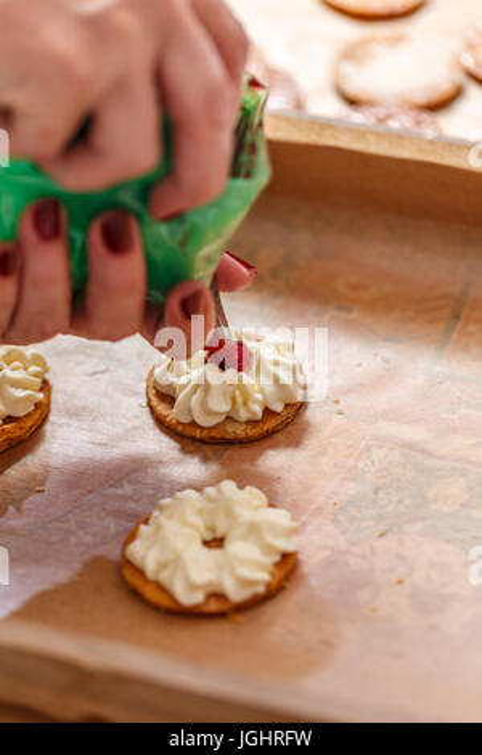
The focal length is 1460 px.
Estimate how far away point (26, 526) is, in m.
0.514
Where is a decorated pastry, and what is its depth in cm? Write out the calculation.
Pixel: (211, 551)
Opposite edges: (122, 567), (294, 535)
Apparent size = sqrt((294 - 122)^2 + (567 - 535)^2) = 175 px
Physical size: about 5.9 cm
Distance = focal length * physical size / apparent size = 1460 * 5.9 / 175 = 49.2 cm
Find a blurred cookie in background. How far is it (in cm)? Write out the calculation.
Pixel: (399, 71)
Opposite edges: (334, 71), (461, 71)
Apparent size = 461 - 334 = 127 px
Physical size: about 7.1 cm
Distance = focal length * physical size / apparent size = 1460 * 7.1 / 127 = 81.6 cm
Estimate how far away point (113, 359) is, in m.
0.591
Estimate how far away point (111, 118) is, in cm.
39.4
